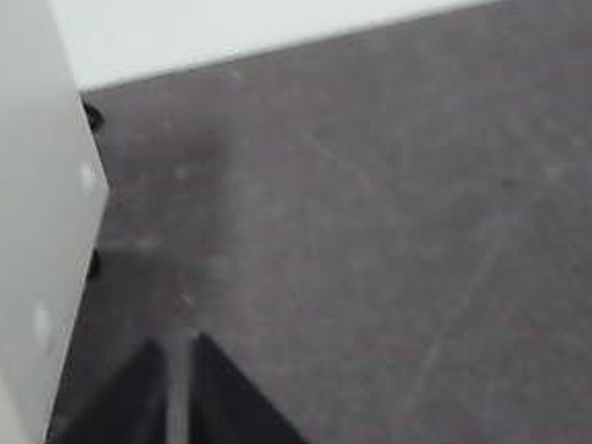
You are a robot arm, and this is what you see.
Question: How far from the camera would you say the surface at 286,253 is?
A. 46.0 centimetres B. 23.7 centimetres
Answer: A

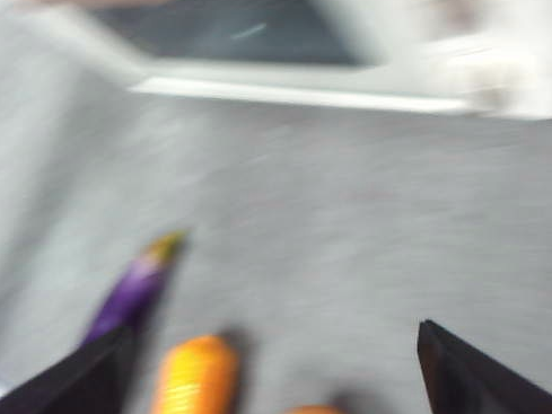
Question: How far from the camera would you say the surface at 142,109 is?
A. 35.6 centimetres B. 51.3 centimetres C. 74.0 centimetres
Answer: B

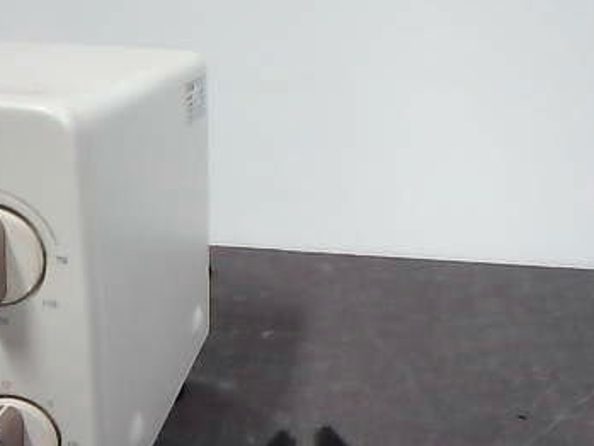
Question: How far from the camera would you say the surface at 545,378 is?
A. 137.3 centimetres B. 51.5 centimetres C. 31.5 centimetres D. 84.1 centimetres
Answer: B

